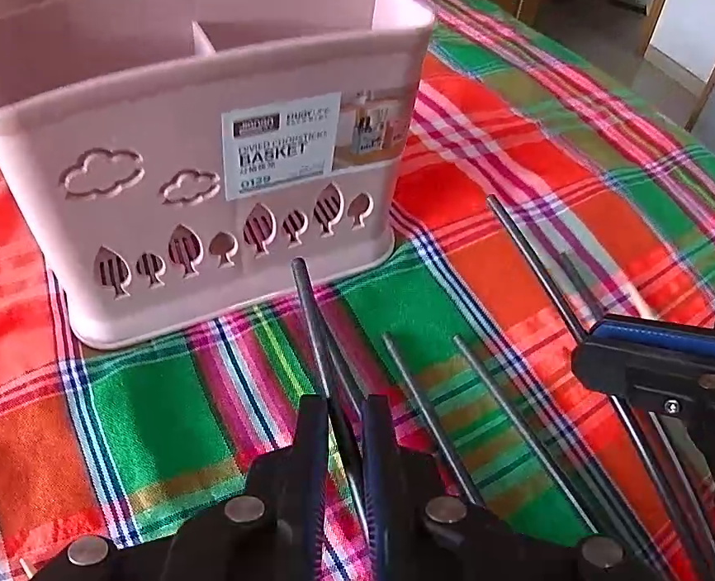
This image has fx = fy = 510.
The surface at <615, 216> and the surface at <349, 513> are 21.6 centimeters apart.
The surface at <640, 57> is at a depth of 235.0 centimeters.
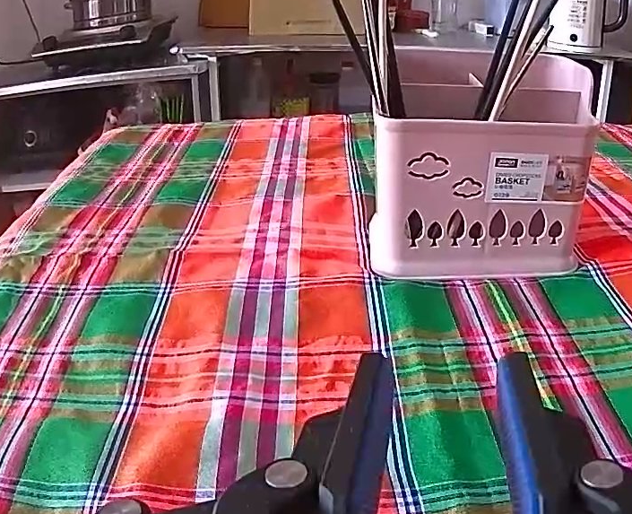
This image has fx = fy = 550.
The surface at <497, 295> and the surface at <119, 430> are 24.1 centimeters apart.
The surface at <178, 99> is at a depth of 132.3 centimeters.
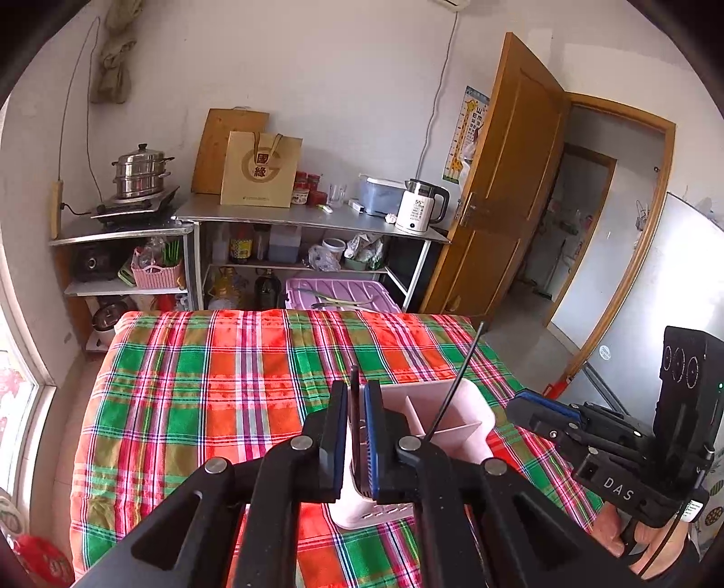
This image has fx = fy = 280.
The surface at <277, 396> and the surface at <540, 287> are 405.1 centimeters apart.
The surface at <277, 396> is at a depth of 37.1 centimeters.
